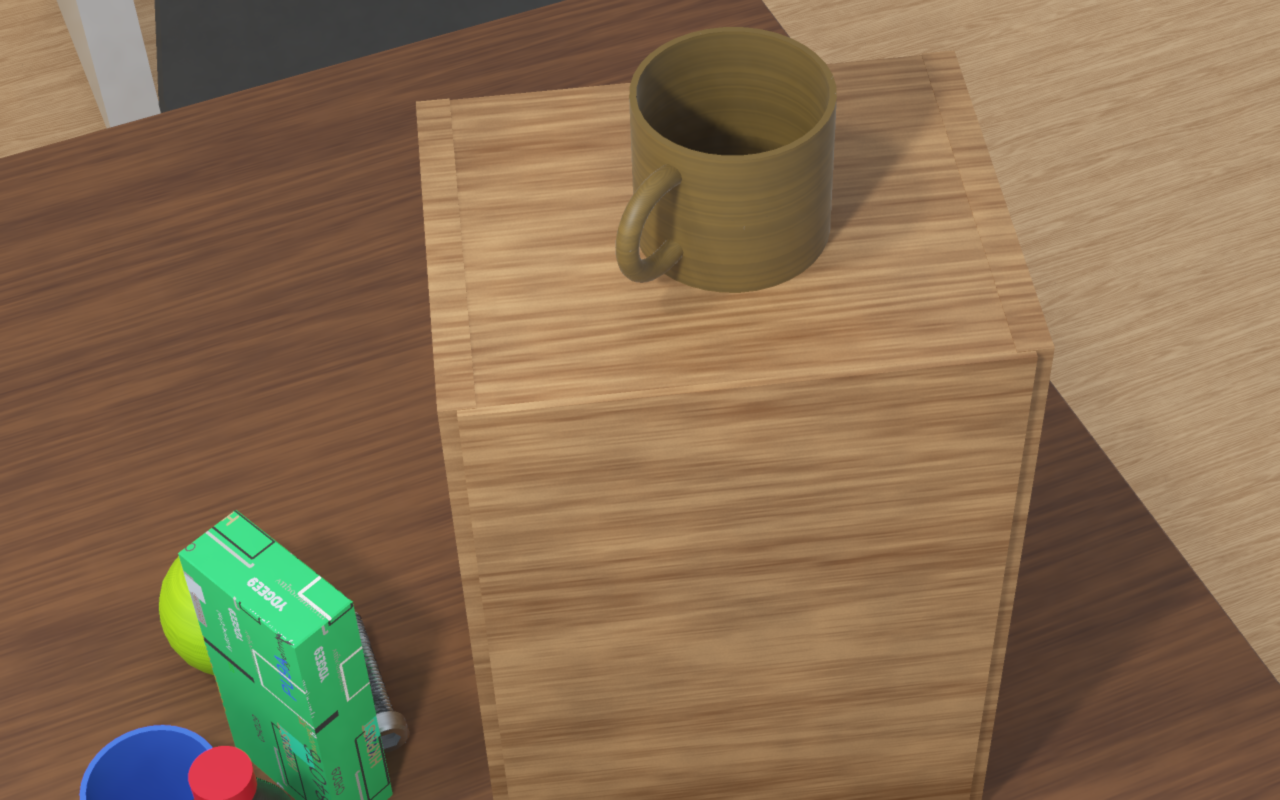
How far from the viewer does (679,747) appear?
1101 mm

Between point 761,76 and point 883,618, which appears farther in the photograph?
point 883,618

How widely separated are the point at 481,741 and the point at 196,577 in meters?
0.212

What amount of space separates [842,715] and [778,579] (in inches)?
4.83

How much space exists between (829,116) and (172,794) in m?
0.545

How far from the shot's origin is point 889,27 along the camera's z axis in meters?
2.842

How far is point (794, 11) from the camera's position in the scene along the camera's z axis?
2870mm

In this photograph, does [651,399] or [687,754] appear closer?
[651,399]

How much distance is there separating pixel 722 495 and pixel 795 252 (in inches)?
4.39

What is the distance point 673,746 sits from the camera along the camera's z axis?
3.607 ft

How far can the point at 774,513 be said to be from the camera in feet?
3.188

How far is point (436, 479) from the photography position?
135.6 centimetres

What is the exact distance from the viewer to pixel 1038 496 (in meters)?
1.333

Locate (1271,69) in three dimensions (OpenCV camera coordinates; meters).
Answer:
(0.800, -0.419, 2.763)

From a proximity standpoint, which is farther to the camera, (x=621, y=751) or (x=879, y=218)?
(x=621, y=751)

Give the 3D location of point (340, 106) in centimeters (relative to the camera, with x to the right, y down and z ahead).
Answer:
(-22.0, -21.6, 160.2)

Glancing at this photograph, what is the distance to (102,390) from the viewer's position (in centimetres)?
141.6

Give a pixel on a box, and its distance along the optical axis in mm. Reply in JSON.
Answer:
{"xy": [286, 664], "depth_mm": 1077}
